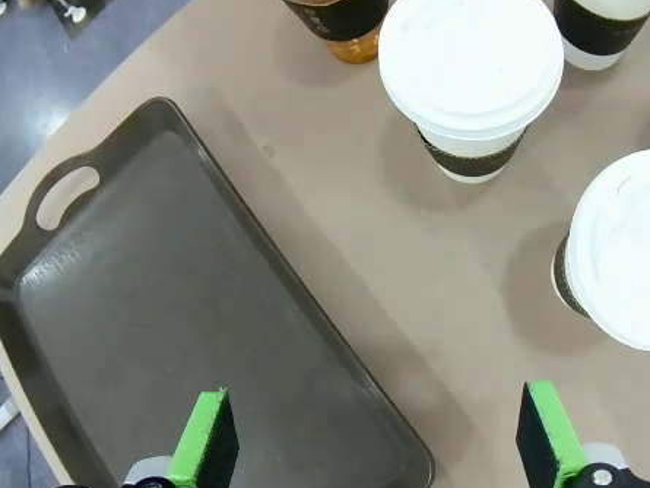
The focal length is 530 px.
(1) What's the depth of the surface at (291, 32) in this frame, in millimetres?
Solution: 441 mm
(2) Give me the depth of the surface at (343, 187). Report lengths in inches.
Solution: 16.2 in
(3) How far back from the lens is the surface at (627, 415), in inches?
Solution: 13.1 in
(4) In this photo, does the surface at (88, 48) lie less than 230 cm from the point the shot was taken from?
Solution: yes
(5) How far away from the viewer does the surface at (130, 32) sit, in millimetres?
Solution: 1594 mm
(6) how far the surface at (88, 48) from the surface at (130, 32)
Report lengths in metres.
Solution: 0.185 m
